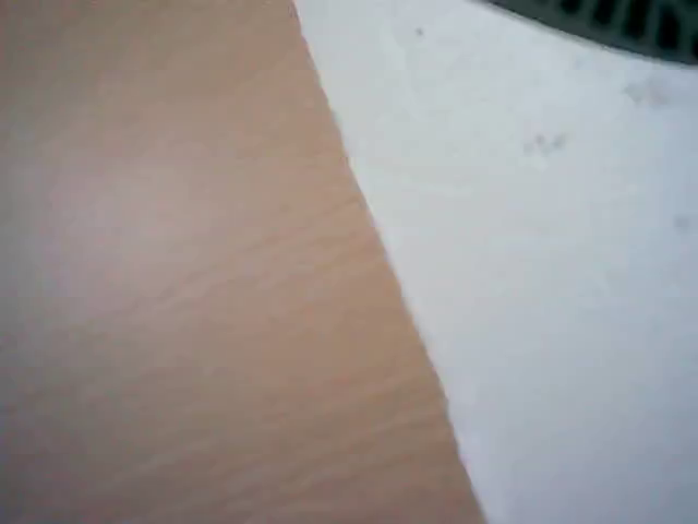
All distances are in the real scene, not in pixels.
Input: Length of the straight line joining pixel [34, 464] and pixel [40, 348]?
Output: 55 millimetres
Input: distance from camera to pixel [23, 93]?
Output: 239 millimetres
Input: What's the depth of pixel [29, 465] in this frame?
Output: 234 millimetres
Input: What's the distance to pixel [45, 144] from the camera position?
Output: 240 millimetres
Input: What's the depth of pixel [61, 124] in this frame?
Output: 240 millimetres
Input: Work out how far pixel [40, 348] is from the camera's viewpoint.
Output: 237 millimetres
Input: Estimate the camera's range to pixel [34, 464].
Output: 234 millimetres
